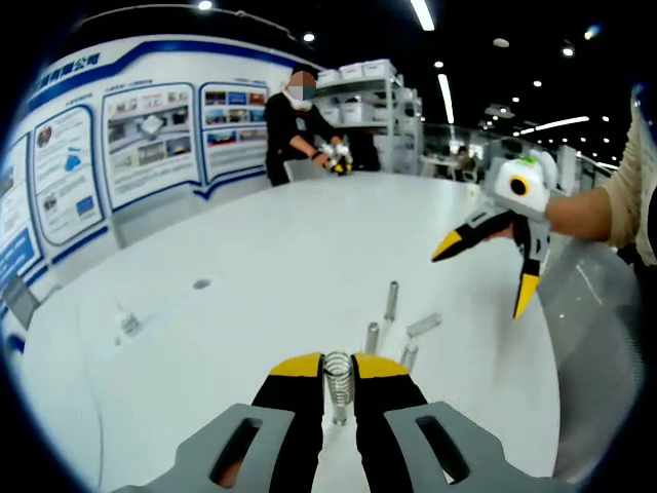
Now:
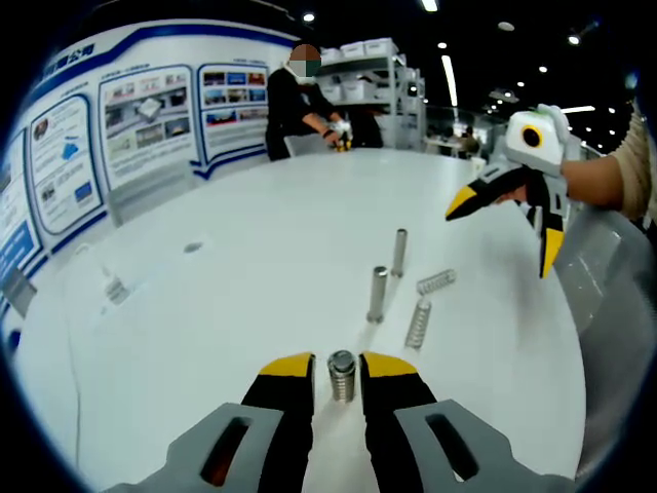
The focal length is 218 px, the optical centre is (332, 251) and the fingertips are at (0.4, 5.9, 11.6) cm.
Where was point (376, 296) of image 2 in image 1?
[369, 346]
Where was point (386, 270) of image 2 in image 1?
[378, 324]
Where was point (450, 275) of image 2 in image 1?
[437, 318]
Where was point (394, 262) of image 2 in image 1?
[387, 309]
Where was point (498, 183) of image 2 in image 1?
[484, 227]
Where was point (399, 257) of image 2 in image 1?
[391, 304]
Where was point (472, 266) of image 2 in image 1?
[458, 305]
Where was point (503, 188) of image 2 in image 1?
[489, 230]
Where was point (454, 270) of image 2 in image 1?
[440, 313]
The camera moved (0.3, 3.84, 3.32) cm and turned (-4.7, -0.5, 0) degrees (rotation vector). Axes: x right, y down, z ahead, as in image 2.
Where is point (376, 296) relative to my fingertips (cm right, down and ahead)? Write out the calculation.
Match in image 1: (369, 346)
Lens distortion: too large to triangulate
Depth ~ 17.6 cm
Right of the camera ~ 3.7 cm
Down from the camera ~ 3.7 cm
Offset = (right, down, depth) - fingertips = (3.7, 3.7, 17.6) - (0.4, 5.9, 11.6) = (3.3, -2.2, 6.0) cm
Between the fingers? no
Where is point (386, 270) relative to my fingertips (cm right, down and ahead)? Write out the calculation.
Match in image 1: (378, 324)
Lens distortion: too large to triangulate
Depth ~ 16.7 cm
Right of the camera ~ 4.3 cm
Down from the camera ~ 1.5 cm
Offset = (right, down, depth) - fingertips = (4.3, 1.5, 16.7) - (0.4, 5.9, 11.6) = (3.9, -4.4, 5.1) cm
Between the fingers? no
